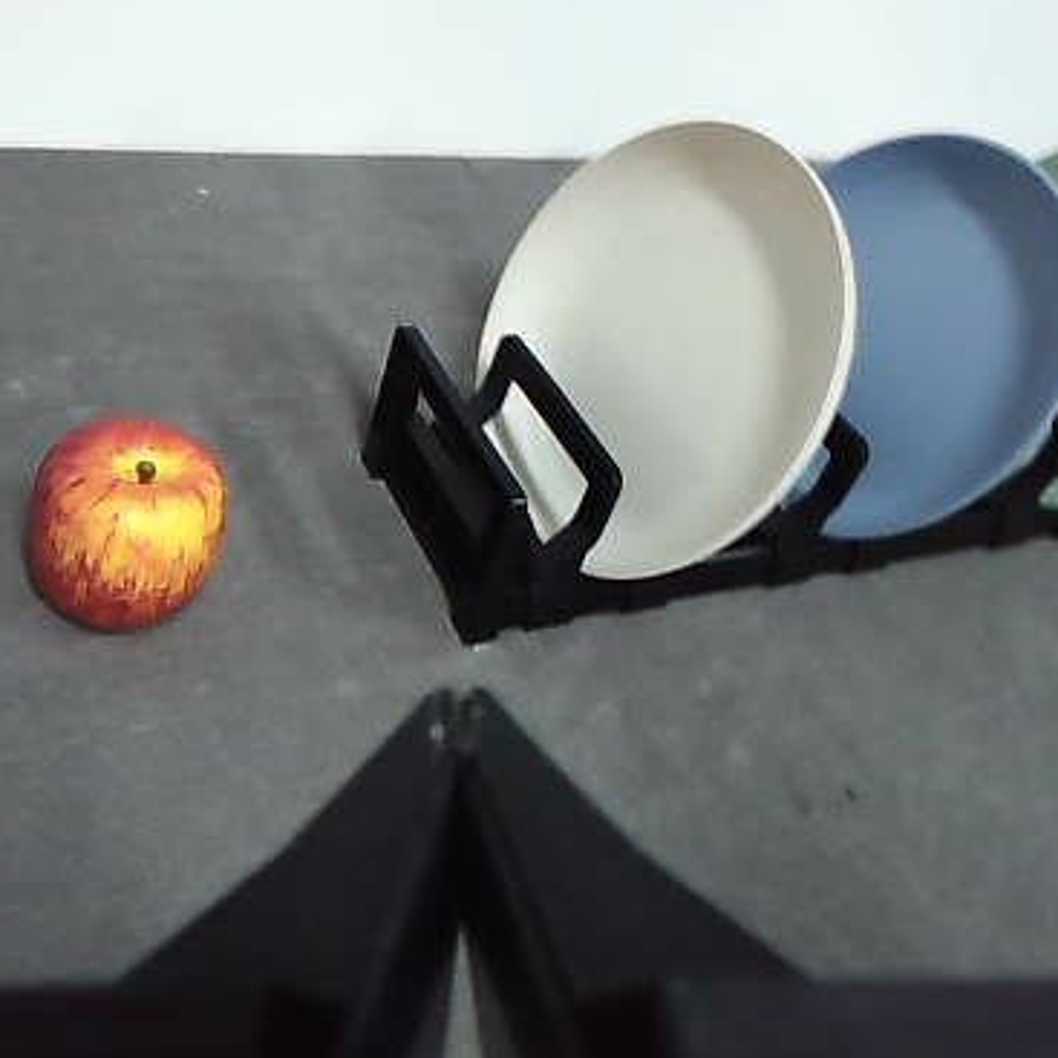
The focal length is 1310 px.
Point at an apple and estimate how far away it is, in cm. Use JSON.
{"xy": [131, 497], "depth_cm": 46.3}
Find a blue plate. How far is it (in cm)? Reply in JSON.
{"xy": [964, 234], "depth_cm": 62.4}
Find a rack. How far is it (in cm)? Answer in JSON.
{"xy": [456, 494], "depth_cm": 54.6}
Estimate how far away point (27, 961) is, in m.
0.393
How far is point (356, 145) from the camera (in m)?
0.850
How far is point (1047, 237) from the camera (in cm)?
58.3
